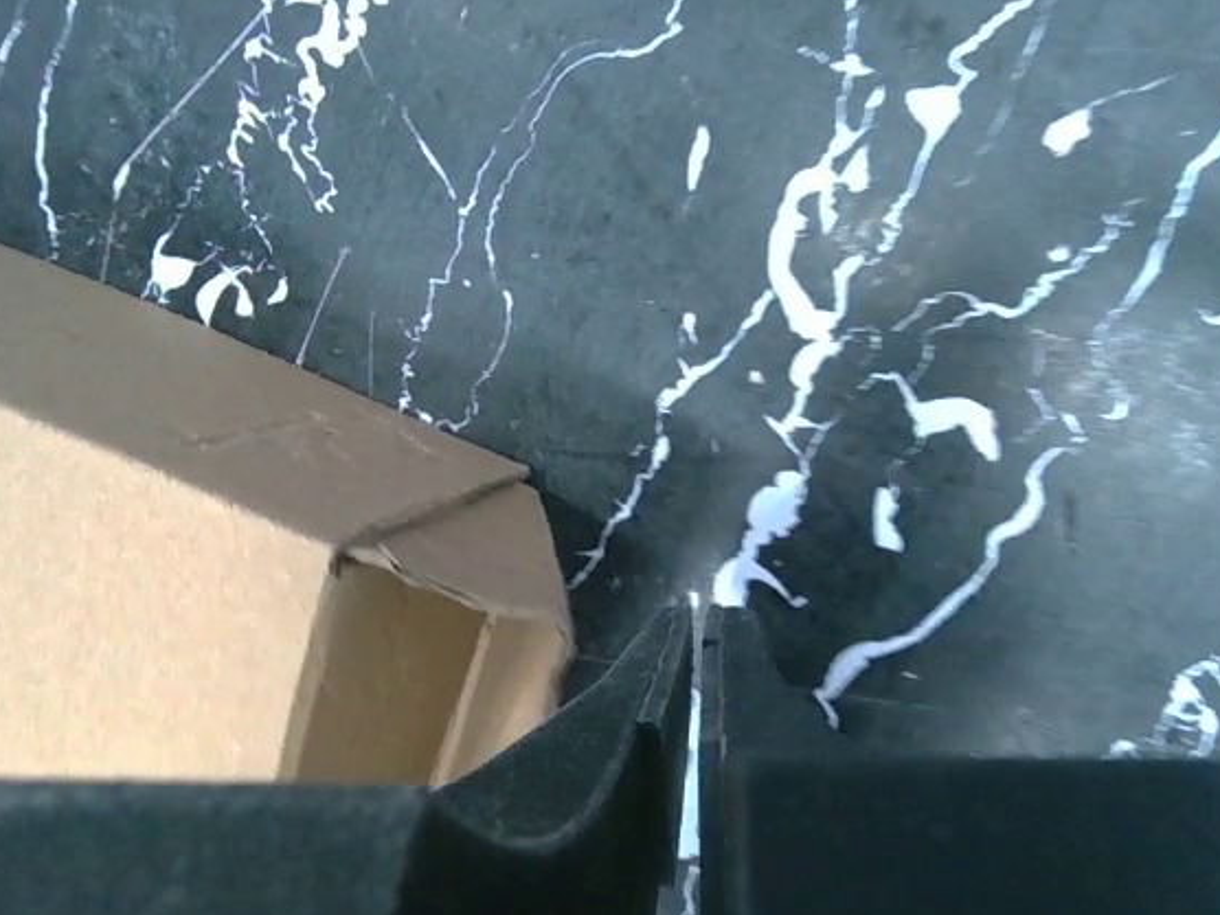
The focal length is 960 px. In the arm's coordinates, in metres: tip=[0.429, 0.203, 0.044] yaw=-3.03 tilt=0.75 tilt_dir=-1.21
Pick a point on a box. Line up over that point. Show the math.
Box: at (176, 571)
Where the gripper would land: (729, 590)
Offset right in the picture ≈ -0.060 m
Offset up in the picture ≈ 0.014 m
Picture right, in the arm's axes = (cos(yaw), sin(yaw)) = (cos(-3.03), sin(-3.03)) = (-0.994, -0.111)
Picture up, in the arm's axes = (-sin(yaw), cos(yaw)) = (0.111, -0.994)
Move = offset right × picture right + offset up × picture up = -0.060 × (-0.994, -0.111) + 0.014 × (0.111, -0.994) = (0.061, -0.007) m
Goal = tip + move = (0.429, 0.203) + (0.061, -0.007) = (0.490, 0.196) m
Length of the move = √(0.061² + (-0.007)²) = 0.061 m
Lined up already (within 0.02 m)? 0.061 ≥ 0.02, so no
